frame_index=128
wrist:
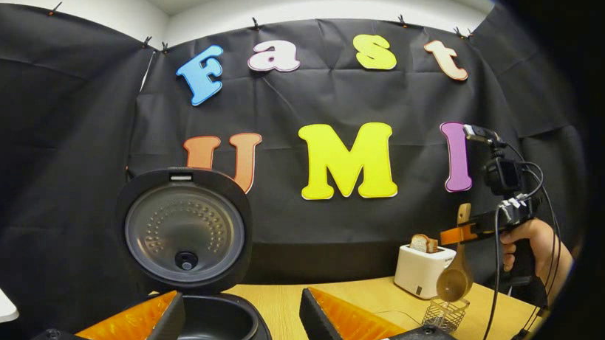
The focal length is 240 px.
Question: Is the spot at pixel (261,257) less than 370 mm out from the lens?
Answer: no

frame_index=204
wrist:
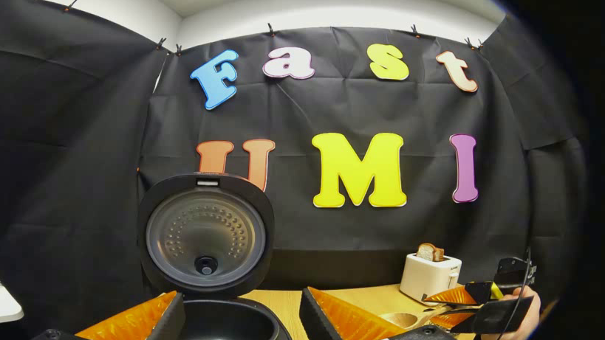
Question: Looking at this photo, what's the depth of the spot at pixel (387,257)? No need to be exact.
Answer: approximately 761 mm

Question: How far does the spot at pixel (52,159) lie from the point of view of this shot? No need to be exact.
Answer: approximately 452 mm

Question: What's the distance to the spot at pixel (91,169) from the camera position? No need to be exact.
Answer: approximately 610 mm

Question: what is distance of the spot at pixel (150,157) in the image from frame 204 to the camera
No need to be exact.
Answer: approximately 830 mm

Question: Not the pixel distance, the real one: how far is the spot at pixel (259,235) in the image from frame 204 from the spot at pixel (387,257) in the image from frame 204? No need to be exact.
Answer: approximately 607 mm

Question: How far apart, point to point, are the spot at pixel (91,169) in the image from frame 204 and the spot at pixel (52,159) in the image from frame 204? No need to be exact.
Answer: approximately 175 mm

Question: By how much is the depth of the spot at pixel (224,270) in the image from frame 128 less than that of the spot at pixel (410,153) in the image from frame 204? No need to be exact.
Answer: 467 mm

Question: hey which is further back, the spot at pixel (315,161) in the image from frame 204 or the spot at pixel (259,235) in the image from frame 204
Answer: the spot at pixel (315,161) in the image from frame 204

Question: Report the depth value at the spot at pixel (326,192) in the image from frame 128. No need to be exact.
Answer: approximately 791 mm

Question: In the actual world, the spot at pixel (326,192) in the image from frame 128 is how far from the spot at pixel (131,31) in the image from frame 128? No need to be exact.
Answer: approximately 1370 mm

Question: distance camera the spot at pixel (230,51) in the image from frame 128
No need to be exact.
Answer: approximately 936 mm

